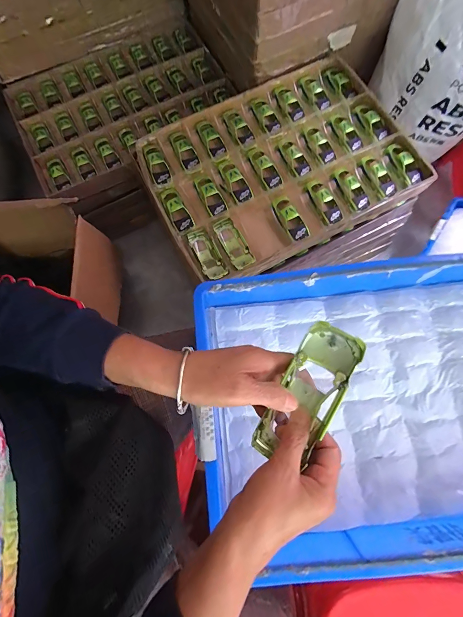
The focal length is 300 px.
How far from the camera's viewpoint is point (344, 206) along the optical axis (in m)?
0.757

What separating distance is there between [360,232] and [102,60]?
1.027 meters

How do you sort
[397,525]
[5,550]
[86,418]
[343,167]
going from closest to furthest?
[5,550], [86,418], [397,525], [343,167]

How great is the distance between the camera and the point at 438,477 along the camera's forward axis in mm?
414

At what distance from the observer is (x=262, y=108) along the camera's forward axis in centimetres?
80.3

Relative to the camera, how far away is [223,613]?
216mm

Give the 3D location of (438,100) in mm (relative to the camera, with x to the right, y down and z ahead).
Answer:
(548, -549, 799)

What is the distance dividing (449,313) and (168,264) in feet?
2.674

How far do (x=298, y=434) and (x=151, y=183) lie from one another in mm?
703

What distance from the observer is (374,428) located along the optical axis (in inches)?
16.99

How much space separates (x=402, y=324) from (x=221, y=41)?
1279 mm

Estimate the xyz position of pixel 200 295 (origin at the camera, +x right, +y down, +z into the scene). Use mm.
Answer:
(-44, -18, 429)

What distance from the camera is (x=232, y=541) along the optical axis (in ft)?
0.756

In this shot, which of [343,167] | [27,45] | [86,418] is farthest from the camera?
[27,45]

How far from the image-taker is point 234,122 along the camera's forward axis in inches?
31.63

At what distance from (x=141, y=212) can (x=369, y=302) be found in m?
0.819

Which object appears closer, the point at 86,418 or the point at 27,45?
the point at 86,418

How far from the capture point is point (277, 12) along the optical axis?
0.690 meters

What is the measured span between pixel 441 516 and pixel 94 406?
1.540 feet

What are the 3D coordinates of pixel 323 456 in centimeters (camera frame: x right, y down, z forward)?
(8.3, 13.3, 27.2)

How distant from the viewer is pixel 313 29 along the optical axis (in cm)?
77.1

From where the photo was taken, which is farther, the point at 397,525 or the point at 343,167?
the point at 343,167

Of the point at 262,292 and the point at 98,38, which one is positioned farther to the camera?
the point at 98,38
